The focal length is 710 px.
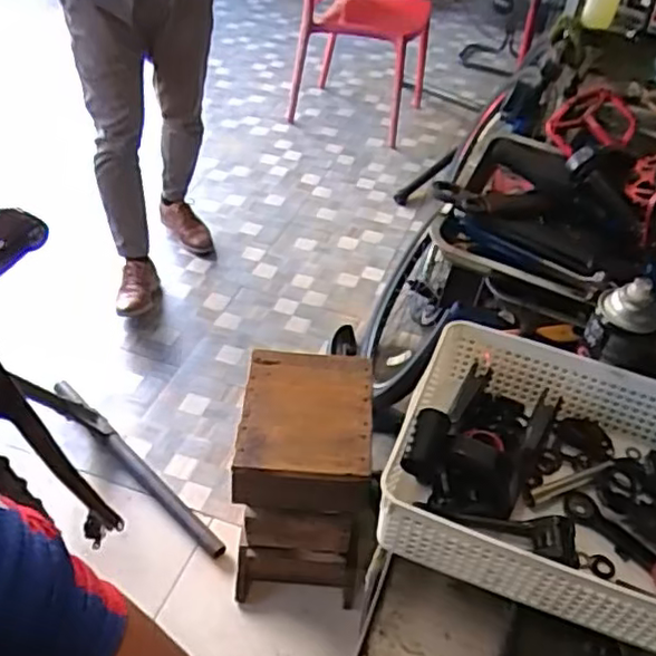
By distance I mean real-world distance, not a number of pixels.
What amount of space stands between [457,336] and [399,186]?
2090 millimetres

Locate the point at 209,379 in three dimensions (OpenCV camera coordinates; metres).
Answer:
(-0.322, 0.143, 1.959)

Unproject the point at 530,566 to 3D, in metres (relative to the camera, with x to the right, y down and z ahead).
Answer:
(0.157, 0.184, 0.539)

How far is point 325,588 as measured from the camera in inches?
59.30

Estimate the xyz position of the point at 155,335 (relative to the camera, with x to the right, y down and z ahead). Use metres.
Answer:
(-0.491, 0.023, 2.065)

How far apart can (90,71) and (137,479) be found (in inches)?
40.39

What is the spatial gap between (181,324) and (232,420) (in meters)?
0.474

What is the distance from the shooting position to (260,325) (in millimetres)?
2163

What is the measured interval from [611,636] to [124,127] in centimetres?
177.3

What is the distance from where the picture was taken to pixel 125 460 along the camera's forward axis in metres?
1.708

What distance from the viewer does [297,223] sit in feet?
8.314

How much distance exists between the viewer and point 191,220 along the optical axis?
7.741ft

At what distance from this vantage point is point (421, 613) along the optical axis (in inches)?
23.68

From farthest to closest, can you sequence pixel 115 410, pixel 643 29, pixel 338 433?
pixel 115 410
pixel 643 29
pixel 338 433

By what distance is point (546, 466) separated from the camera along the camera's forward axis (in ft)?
2.280

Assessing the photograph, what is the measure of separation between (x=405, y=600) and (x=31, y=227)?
83.1cm

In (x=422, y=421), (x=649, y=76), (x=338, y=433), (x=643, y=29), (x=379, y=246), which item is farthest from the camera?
(x=379, y=246)

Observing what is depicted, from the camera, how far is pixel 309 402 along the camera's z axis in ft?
4.580

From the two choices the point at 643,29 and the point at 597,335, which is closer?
the point at 597,335

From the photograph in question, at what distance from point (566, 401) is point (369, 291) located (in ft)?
5.191

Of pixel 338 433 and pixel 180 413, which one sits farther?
pixel 180 413

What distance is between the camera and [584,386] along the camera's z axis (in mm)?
715

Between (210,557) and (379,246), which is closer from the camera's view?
(210,557)
